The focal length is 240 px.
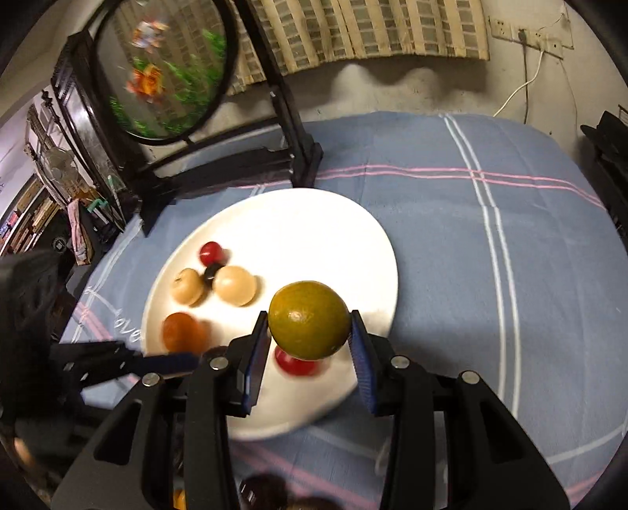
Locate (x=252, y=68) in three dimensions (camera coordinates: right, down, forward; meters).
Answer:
(-0.200, -0.638, 0.618)

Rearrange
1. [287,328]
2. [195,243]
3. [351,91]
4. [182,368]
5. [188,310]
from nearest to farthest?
[287,328] → [182,368] → [188,310] → [195,243] → [351,91]

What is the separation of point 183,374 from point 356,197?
246mm

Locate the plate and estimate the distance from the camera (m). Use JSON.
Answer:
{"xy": [314, 219], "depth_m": 0.248}

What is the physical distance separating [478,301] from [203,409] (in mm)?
187

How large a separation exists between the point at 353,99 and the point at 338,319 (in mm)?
928

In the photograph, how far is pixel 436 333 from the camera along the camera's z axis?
15.3 cm

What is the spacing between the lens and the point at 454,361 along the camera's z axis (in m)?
0.135

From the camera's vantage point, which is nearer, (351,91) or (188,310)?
(188,310)

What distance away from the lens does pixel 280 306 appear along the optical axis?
4.04 inches

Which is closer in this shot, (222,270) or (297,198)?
(222,270)

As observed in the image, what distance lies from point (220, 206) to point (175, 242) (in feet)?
0.303

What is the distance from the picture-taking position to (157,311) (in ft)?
0.733

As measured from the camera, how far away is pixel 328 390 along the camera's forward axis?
0.134 metres

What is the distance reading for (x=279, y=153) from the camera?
310mm

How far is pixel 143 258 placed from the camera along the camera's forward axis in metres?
0.347

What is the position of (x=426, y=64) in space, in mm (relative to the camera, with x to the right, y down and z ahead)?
(399, -661, 564)

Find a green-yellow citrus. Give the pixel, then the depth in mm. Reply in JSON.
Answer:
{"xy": [307, 310], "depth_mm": 98}

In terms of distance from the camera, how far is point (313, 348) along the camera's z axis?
9.7cm
